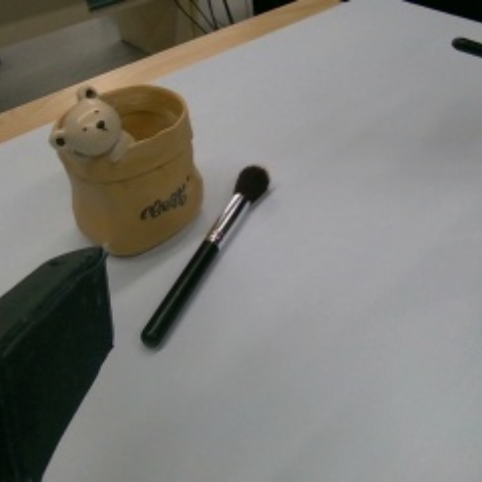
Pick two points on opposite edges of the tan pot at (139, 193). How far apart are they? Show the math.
Physical size ≈ 7.2 cm
Edges: (70, 185), (191, 155)
Apparent size = √((191 - 70)² + (185 - 155)²) = 125 px
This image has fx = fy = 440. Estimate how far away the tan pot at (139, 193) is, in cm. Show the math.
Depth = focal length · physical size / apparent size = 440 · 7.2 / 125 = 25.3 cm
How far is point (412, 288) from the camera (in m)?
0.254
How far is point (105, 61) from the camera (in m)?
1.883
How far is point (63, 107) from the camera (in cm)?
45.1
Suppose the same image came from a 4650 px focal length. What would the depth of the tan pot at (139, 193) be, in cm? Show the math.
Depth = focal length · physical size / apparent size = 4650 · 7.2 / 125 = 267.8 cm
